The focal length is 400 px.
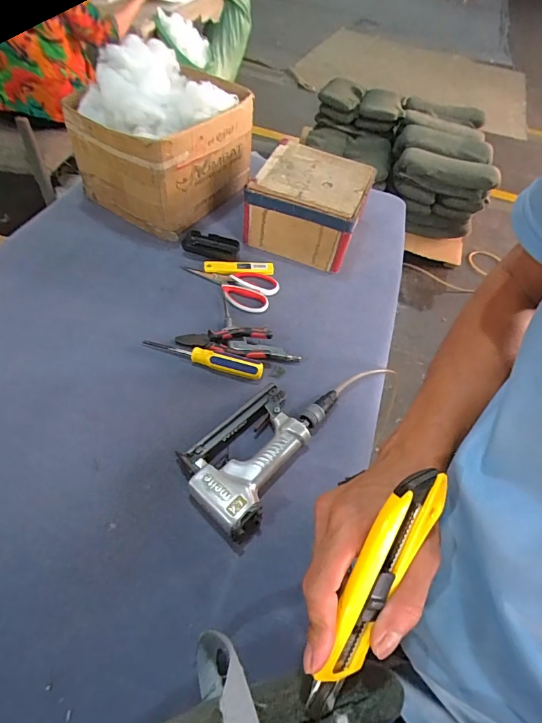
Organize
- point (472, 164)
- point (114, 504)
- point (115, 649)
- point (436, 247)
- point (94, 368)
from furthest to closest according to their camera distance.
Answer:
point (436, 247), point (472, 164), point (94, 368), point (114, 504), point (115, 649)

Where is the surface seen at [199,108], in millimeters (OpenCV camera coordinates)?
(-134, -471, 741)

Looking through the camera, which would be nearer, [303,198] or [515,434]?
[515,434]

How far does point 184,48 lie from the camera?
82.12 inches

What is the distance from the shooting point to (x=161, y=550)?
0.47m

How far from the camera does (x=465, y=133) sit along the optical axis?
1952mm

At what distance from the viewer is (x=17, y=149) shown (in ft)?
5.45

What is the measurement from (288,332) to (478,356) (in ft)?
1.31

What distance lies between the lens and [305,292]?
0.77 meters

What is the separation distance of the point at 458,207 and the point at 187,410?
178.8 centimetres

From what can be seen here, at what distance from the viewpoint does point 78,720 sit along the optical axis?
1.219ft

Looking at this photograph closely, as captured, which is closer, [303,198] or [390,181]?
[303,198]

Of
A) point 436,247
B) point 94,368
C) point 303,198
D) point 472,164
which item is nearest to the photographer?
point 94,368

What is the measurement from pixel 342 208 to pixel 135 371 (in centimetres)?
46.2

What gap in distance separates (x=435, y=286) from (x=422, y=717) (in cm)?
183.8

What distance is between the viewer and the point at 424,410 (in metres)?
0.32

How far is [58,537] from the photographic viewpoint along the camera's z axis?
0.47 m

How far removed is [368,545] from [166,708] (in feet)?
1.03

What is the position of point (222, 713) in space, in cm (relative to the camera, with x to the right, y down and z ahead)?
(-3.0, 21.8, 24.7)

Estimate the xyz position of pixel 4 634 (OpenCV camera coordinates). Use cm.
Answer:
(-27.2, 27.8, 40.7)

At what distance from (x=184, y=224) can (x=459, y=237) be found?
66.28 inches

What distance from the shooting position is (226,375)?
0.63 meters

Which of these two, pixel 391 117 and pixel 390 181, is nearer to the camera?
pixel 390 181
